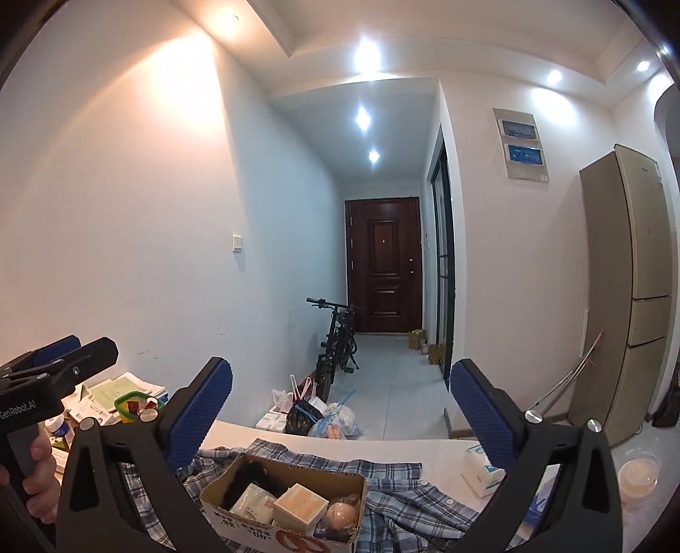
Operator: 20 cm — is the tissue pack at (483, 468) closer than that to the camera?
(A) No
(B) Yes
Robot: A
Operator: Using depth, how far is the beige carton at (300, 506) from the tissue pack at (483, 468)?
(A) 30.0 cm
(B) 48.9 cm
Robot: A
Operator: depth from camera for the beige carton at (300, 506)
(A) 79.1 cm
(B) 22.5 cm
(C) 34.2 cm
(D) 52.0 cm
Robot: B
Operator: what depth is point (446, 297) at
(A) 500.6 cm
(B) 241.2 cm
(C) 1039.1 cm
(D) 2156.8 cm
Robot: B
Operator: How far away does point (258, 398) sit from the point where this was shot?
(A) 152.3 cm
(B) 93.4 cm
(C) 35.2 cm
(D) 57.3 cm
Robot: A
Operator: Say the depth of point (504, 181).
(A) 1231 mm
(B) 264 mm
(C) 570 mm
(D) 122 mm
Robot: A
